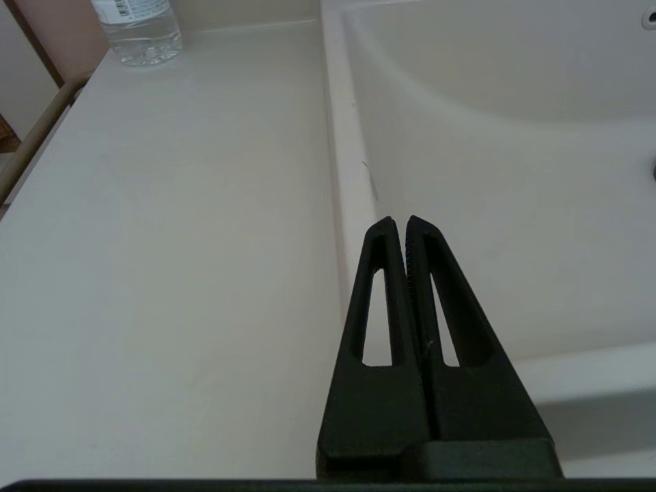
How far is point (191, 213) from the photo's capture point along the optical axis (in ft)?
1.152

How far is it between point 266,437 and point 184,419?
4.8 cm

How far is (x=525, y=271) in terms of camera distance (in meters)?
0.305

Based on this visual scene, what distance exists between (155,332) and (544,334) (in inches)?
9.67

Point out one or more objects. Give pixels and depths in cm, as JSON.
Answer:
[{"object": "basin", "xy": [539, 240], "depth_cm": 32.1}]

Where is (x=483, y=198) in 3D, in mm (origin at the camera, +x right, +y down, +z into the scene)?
(126, -39, 355)

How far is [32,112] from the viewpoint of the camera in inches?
23.78

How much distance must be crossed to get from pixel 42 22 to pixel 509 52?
505mm

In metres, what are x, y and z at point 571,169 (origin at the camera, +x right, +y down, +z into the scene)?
(0.209, -0.066, 0.370)

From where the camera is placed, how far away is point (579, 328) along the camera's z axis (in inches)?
10.67

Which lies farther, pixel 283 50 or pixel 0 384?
pixel 283 50

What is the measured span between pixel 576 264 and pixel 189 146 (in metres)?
0.330

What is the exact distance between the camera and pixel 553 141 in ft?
1.290

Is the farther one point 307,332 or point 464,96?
point 464,96

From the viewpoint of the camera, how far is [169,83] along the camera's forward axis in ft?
1.554

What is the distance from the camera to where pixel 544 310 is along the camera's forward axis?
282 mm

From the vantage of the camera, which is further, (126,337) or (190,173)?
(190,173)

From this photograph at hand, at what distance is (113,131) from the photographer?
42.8 cm
